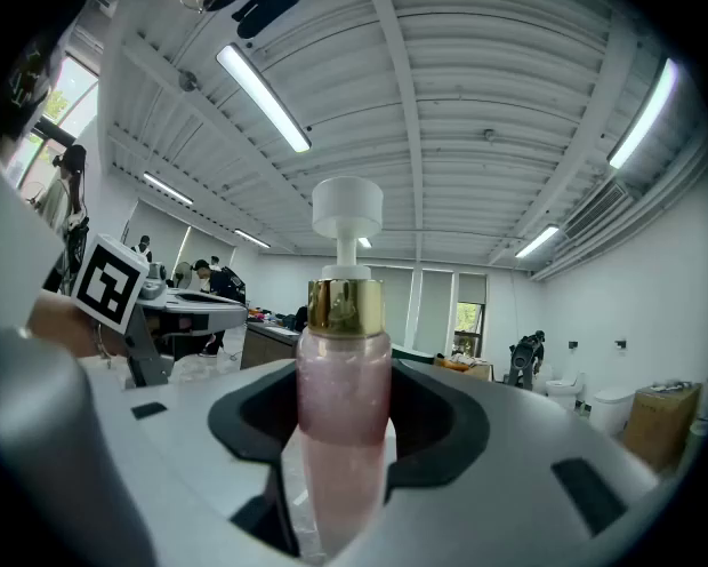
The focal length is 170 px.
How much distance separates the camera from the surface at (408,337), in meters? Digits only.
3.87

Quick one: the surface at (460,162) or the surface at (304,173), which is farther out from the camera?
surface at (304,173)

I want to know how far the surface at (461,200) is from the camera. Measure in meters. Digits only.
2.02

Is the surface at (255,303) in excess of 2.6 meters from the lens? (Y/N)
Y

